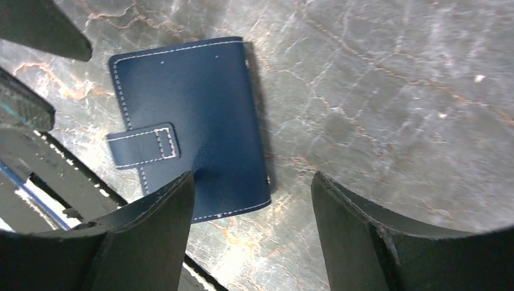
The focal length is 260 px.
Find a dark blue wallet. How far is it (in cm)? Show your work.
Pixel: (182, 87)
Edges: (168, 47), (198, 221)
Apparent size = √((198 - 168)² + (221 - 47)²) = 177 px
True size ≈ 10.2 cm
Distance = focal length · true size / apparent size = 260 · 10.2 / 177 = 15.0 cm
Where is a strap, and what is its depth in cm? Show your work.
Pixel: (143, 145)
Edges: (112, 152), (176, 140)
Apparent size = √((176 - 112)² + (152 - 140)²) = 65 px
True size ≈ 3.7 cm
Distance = focal length · true size / apparent size = 260 · 3.7 / 65 = 14.8 cm
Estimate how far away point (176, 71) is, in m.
0.145
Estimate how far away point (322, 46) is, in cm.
15.1
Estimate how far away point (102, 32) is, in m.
0.189
